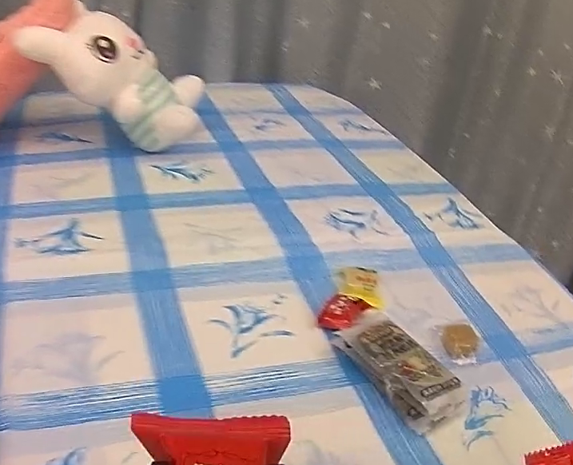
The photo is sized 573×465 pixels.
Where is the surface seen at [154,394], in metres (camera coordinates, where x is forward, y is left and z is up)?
(0.323, 0.074, -0.091)

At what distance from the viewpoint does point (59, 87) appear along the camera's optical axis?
74.2cm

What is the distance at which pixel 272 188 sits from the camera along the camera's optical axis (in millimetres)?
558

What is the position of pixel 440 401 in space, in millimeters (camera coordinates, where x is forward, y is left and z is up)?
(324, -90, -94)

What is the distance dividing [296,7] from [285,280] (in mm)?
581

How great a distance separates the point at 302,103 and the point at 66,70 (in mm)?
355

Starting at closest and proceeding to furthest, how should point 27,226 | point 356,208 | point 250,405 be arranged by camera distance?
point 250,405 < point 27,226 < point 356,208

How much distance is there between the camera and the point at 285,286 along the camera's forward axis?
42.9 centimetres

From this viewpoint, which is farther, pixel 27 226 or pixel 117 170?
pixel 117 170

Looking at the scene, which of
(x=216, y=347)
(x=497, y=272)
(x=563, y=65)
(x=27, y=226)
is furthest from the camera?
(x=563, y=65)

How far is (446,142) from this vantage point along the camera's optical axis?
114.3 centimetres

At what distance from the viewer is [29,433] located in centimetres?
28.2

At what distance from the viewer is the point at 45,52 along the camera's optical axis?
0.505m

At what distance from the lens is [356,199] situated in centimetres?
56.0

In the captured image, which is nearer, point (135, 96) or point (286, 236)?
point (286, 236)

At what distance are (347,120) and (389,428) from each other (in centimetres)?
50.4

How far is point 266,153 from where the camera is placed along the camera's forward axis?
2.063 feet

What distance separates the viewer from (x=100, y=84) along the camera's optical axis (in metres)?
0.525

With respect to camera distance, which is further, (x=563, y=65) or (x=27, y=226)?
(x=563, y=65)

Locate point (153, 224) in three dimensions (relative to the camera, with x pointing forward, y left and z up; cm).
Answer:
(47.4, 10.6, 0.7)

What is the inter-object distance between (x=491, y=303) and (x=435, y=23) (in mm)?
620

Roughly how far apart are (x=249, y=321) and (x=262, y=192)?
18.3cm

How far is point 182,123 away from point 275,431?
0.452 meters
